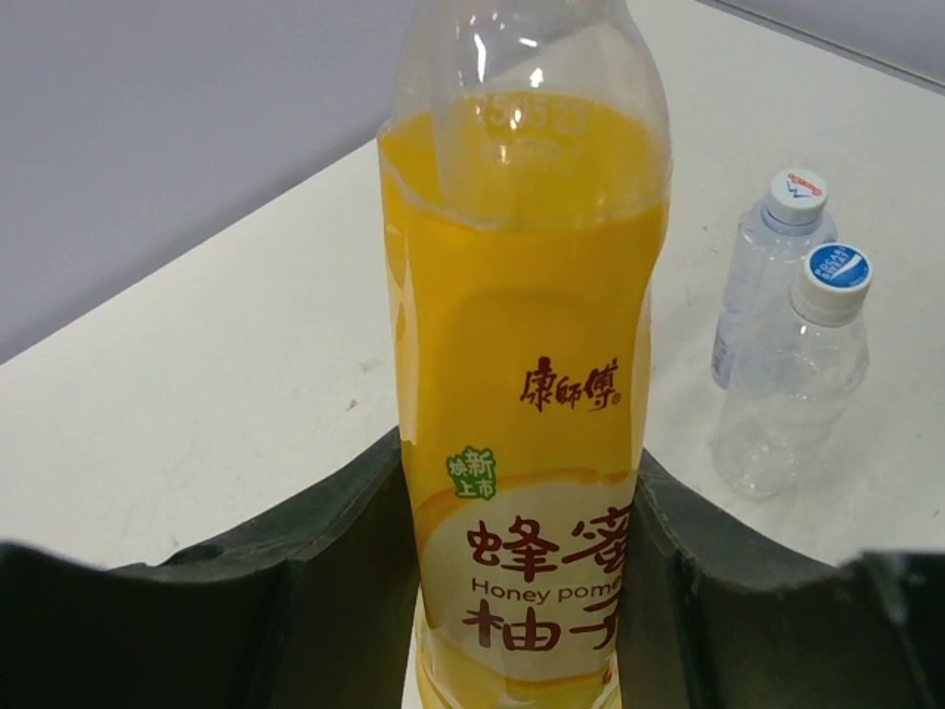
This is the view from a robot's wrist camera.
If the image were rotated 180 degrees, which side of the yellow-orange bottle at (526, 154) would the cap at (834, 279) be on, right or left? left
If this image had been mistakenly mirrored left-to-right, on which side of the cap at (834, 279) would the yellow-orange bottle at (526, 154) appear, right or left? right
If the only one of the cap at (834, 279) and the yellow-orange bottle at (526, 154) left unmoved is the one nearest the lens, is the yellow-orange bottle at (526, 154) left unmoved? yes
